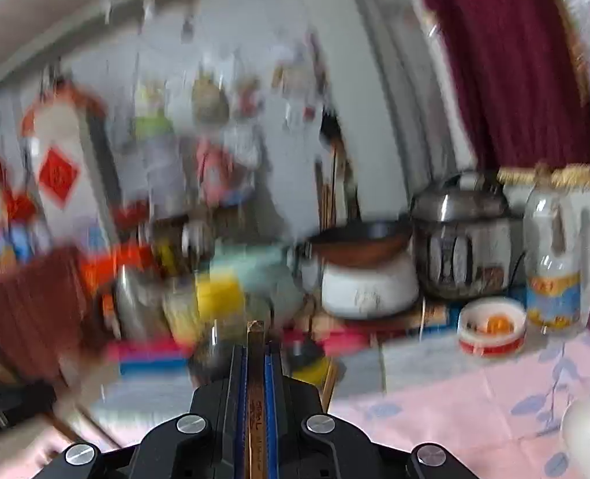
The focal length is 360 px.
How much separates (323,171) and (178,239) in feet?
3.277

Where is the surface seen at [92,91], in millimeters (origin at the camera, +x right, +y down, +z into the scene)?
(-1482, -1151, 2193)

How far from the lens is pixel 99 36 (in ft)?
6.778

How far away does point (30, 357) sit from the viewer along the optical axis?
128.3cm

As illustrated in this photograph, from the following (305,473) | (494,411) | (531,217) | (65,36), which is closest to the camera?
(305,473)

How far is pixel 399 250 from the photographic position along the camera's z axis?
723 mm

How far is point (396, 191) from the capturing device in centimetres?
208.4

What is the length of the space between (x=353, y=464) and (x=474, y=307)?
57.5 cm

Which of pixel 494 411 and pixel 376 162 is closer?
pixel 494 411

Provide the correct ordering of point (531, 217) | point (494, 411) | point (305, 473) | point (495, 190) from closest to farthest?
point (305, 473) → point (494, 411) → point (531, 217) → point (495, 190)

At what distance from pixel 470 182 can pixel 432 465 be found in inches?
32.28

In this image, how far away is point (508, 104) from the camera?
672mm

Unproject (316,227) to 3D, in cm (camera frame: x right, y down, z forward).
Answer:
(14.4, -7.9, 236.0)

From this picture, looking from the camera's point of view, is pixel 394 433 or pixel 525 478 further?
pixel 394 433

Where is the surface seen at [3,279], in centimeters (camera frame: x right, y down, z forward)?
(-131.9, 15.8, 121.4)

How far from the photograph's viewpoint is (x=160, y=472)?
0.056 metres

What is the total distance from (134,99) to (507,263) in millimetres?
2412

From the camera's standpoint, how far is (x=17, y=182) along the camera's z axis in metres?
2.252

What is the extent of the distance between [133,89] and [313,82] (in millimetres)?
1255

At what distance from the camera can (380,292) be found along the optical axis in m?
0.708

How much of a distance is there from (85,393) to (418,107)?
2.502m

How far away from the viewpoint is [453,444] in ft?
1.082

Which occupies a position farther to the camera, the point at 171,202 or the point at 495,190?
the point at 171,202
